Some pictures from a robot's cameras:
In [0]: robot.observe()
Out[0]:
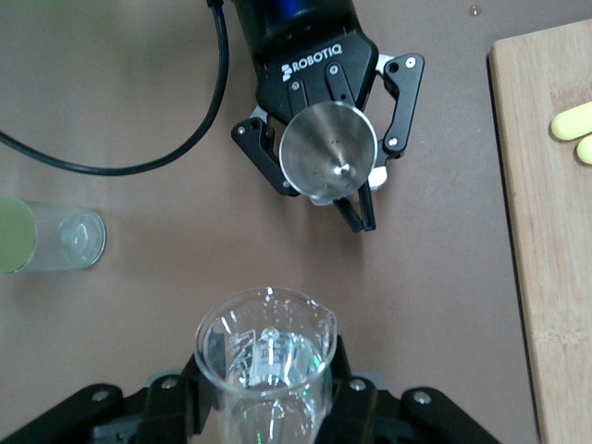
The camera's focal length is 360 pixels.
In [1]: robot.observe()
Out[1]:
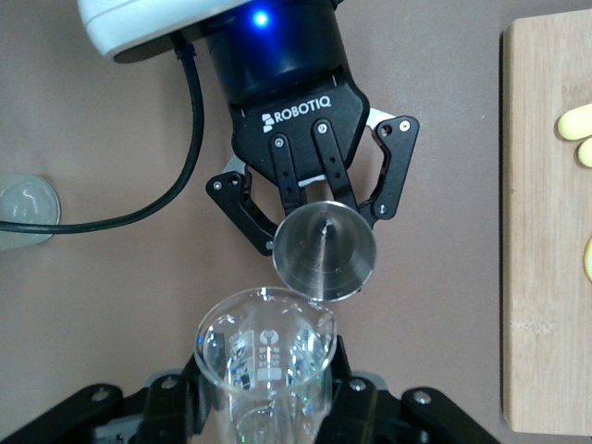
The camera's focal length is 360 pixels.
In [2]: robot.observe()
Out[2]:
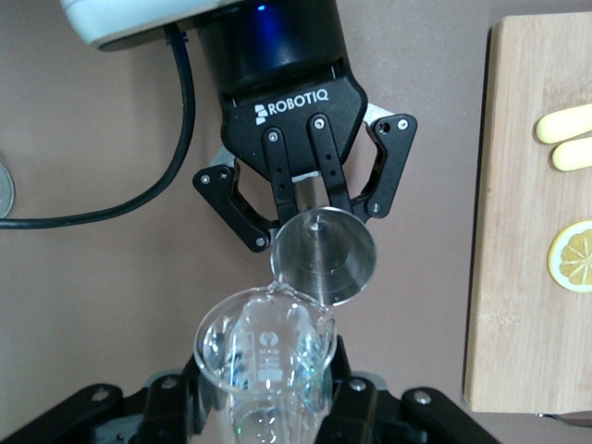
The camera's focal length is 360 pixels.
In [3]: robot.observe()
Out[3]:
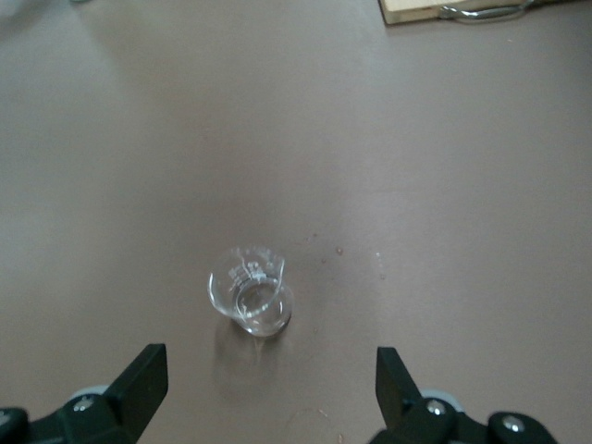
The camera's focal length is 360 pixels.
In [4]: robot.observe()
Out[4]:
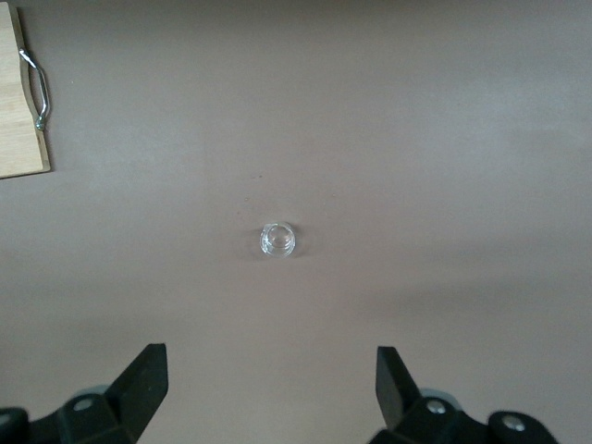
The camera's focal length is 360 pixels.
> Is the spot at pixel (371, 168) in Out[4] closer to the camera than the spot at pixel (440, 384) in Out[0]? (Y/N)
N.
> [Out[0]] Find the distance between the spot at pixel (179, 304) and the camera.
373 mm.
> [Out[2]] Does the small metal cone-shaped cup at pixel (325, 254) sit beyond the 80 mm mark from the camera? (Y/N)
Y.
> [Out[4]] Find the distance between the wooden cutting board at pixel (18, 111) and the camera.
523 mm.
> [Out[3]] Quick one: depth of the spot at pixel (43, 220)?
344 mm.
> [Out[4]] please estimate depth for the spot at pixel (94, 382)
584 mm.
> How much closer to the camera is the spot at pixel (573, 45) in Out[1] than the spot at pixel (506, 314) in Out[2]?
43 mm.
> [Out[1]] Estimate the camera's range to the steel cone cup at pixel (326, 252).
159 mm.
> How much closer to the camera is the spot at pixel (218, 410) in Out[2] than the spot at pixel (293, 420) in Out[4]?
446 mm.
